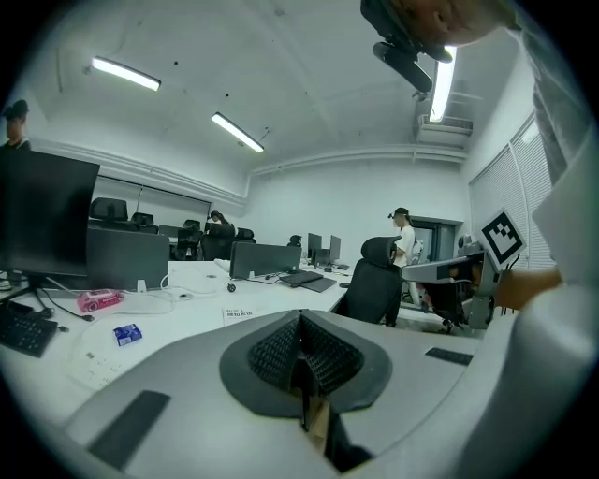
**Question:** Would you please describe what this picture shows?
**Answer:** A fisheye view from a gripper shows a bright office with white desks, computer monitors, black chairs and several people, some wearing dark headgear.

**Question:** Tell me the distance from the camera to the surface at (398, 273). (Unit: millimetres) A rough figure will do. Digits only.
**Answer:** 515

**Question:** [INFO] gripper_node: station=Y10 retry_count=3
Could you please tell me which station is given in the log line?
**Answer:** Station Y10

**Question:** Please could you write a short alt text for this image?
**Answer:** Wide-angle gripper view of an office with desks, monitors and people.

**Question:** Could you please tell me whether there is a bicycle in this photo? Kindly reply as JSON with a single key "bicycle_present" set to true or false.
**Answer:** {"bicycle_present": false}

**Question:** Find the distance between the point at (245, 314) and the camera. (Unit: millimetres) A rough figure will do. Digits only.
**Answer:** 476

